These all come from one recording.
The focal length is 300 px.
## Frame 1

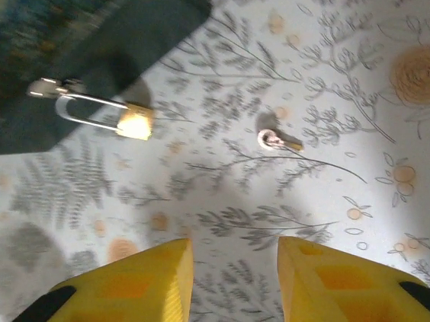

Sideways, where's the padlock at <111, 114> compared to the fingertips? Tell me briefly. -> Maybe 4.5 in left.
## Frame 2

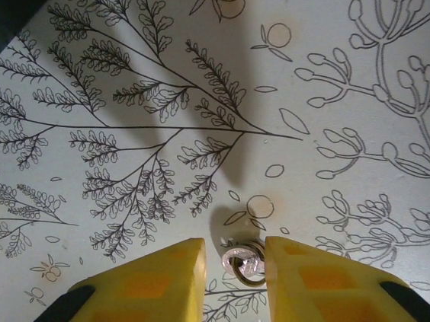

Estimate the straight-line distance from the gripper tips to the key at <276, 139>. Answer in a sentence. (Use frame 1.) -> It measures 5.6 in.
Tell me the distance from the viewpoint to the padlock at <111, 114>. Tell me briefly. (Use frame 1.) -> Close to 11.3 in.
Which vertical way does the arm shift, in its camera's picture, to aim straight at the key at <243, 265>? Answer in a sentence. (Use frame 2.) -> Shift down, then it points at the key at <243, 265>.
